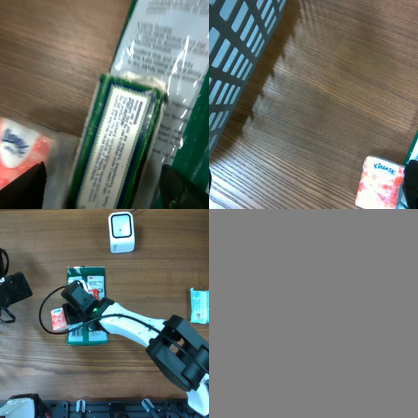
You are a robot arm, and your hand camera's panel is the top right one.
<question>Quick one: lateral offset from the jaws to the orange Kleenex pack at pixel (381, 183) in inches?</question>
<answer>Right 4.0 inches.</answer>
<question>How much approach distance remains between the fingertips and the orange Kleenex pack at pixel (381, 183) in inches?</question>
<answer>4.6 inches.</answer>
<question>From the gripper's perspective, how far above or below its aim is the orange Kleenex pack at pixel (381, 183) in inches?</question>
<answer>Down 5.6 inches.</answer>
